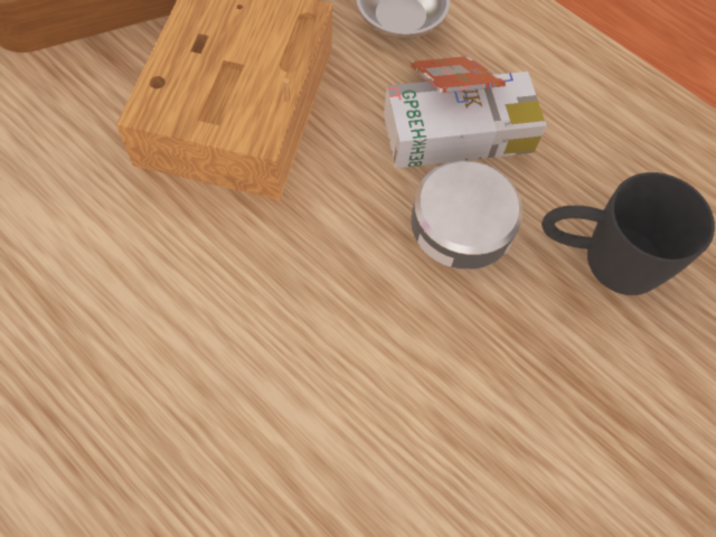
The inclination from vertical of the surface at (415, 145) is 1 degree.
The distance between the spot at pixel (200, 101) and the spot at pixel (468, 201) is 9 inches.
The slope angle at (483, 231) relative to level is 0 degrees.
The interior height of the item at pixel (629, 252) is 3 inches.
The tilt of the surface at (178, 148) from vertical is 0 degrees.
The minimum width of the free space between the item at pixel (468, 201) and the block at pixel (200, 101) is 4 inches.
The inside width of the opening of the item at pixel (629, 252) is 3 inches.
